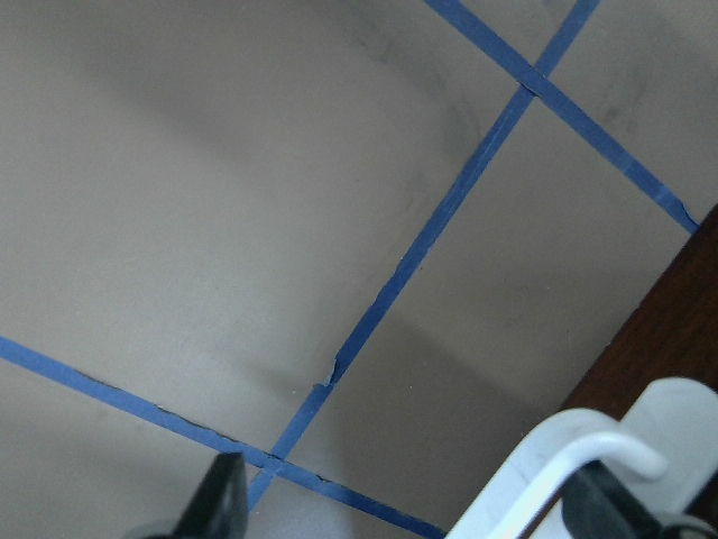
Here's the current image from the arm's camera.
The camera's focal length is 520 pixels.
Pixel (480, 115) has a depth from the camera of 26 centimetres.
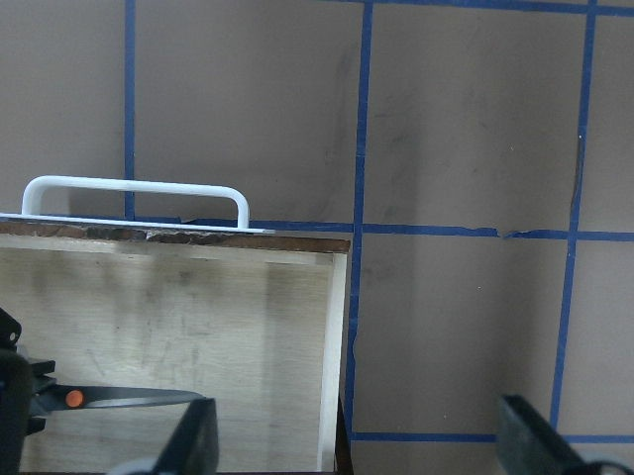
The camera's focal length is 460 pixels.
Pixel (19, 283) has a depth from the camera of 38 centimetres.
